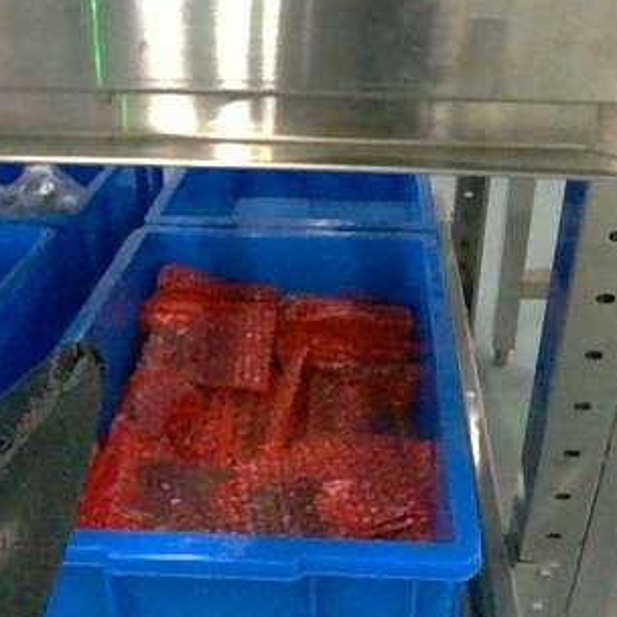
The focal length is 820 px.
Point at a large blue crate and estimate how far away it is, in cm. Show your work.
Position in the image: (206, 195)
Edge pixels: (161, 196), (433, 203)
Apparent span = √((433 - 161)² + (203 - 196)²) = 272 px
Actual span ≈ 34.5 cm
Distance from the camera = focal length · actual span / apparent span = 820 · 34.5 / 272 = 104.0 cm
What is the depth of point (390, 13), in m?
0.29
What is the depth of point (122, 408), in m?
0.80
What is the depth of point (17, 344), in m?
0.85
